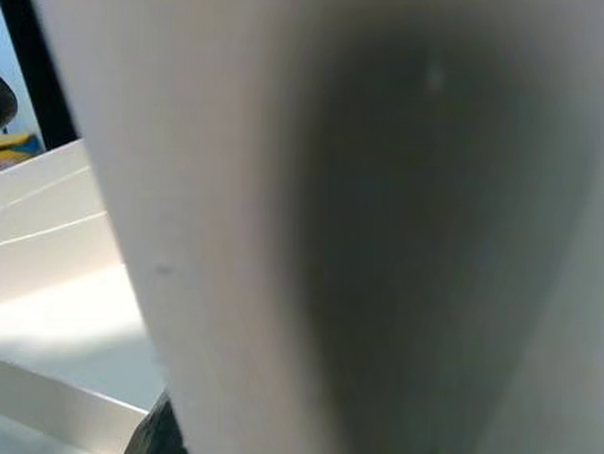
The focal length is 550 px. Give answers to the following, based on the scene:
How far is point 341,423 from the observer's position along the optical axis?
0.05 metres

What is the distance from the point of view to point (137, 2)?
44 millimetres

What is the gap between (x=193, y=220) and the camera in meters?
0.05

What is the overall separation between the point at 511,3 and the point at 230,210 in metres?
0.03

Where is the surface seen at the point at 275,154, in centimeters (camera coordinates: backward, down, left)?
(-4.5, -0.6, 0.2)

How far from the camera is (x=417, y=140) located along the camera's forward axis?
4.3cm

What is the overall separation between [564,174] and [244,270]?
29 millimetres

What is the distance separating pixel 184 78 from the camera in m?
0.04

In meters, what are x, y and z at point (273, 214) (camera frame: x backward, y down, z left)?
(-0.047, -0.001, 0.002)

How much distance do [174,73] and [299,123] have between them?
11mm

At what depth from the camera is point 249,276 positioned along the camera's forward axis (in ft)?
0.16

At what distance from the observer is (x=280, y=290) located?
0.161ft

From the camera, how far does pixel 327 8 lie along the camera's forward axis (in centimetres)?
4.1

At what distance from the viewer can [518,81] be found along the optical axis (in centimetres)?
4.2

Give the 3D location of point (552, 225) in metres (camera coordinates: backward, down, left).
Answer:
(-0.046, 0.000, -0.022)
